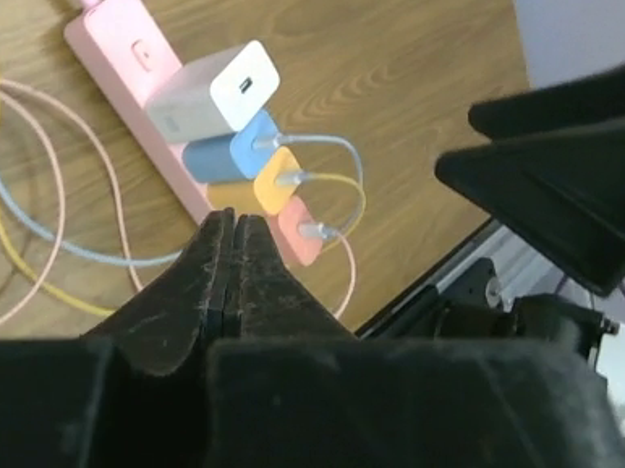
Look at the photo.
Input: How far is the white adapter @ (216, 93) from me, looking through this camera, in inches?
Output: 12.9
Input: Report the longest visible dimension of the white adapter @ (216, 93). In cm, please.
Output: 7.6
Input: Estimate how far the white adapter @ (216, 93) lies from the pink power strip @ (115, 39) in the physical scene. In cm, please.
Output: 7.1
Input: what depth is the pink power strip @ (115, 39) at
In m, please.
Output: 0.353
